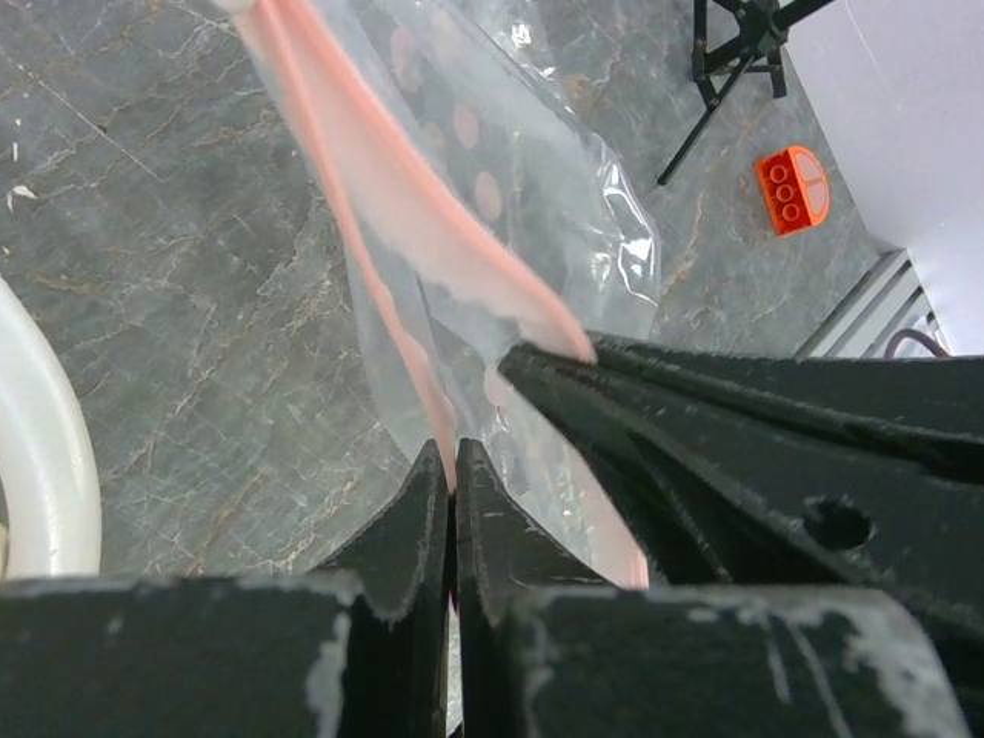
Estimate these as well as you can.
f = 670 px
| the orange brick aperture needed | 48 mm |
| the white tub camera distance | 147 mm |
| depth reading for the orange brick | 521 mm |
